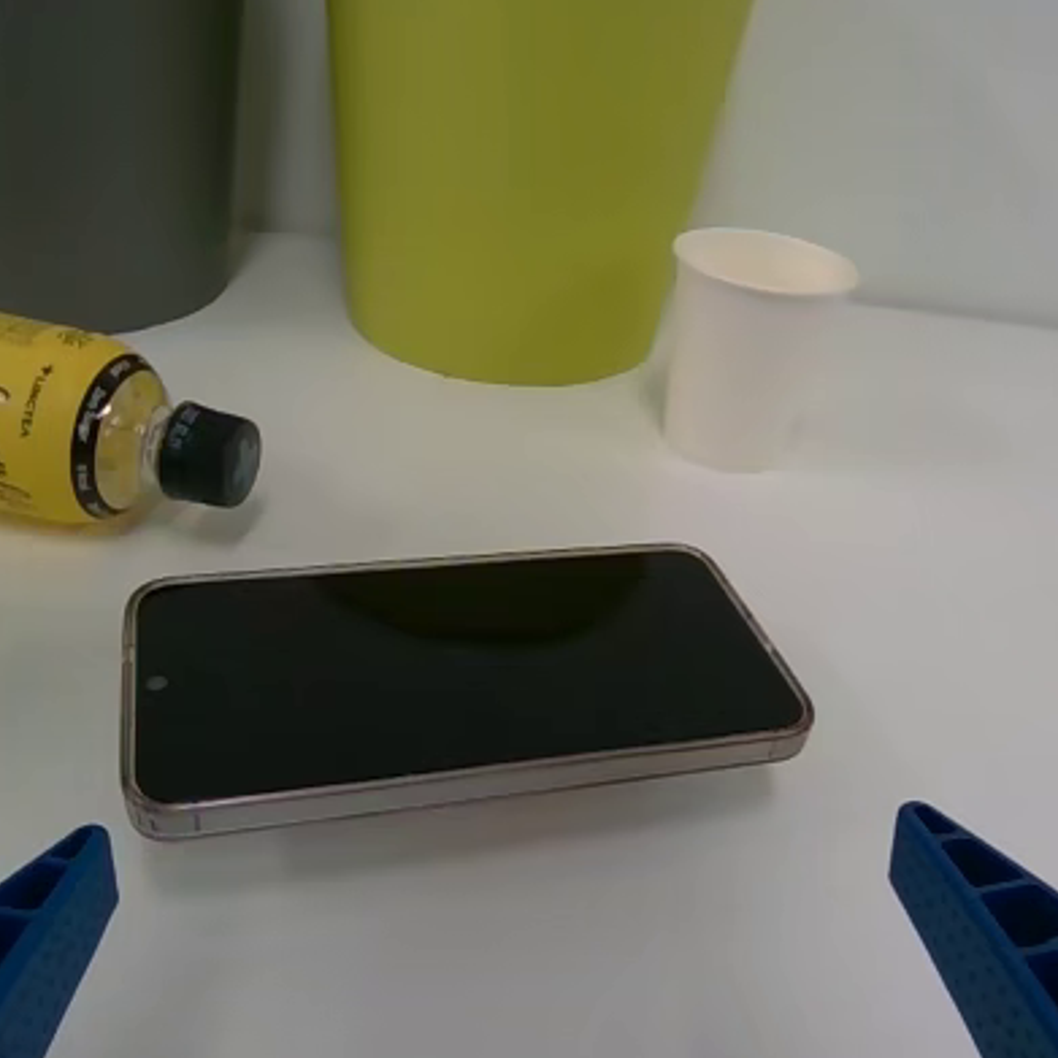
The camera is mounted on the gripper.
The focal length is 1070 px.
Jaw opening for the dark cap @ (198, 455)?
A) 5.5 cm
B) 2.0 cm
C) 3.3 cm
Answer: C) 3.3 cm
longest dimension the black smartphone @ (231, 702)
A) 10.3 cm
B) 16.2 cm
Answer: B) 16.2 cm
What depth would a depth sensor at the camera report for the yellow-labelled bottle @ (1, 412)?
A) 20.0 cm
B) 32.0 cm
Answer: B) 32.0 cm
